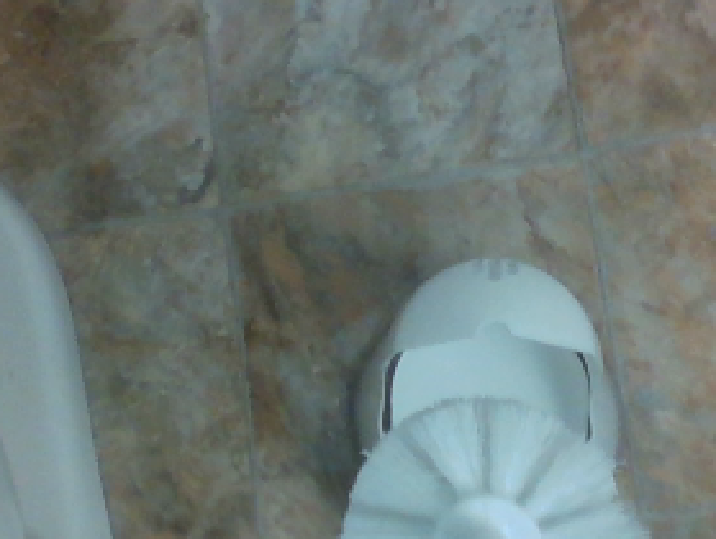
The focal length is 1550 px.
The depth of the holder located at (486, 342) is 25.5 inches.
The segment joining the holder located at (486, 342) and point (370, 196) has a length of 8.3 inches.
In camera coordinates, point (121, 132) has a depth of 33.8 inches.
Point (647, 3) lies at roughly 33.4 inches from the camera.
